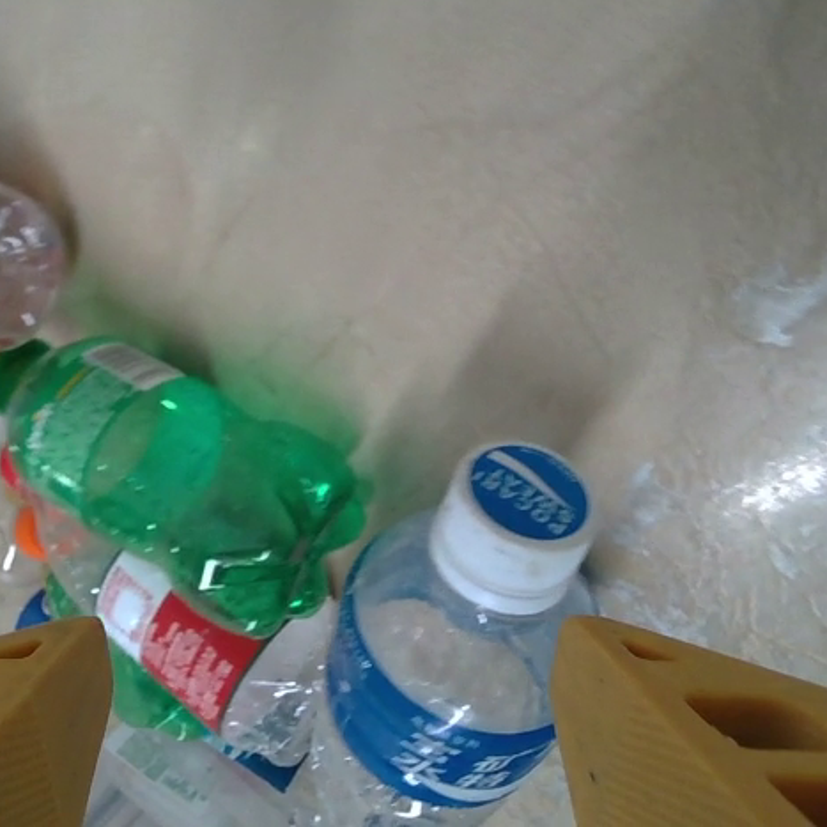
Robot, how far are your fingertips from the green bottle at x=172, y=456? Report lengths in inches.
4
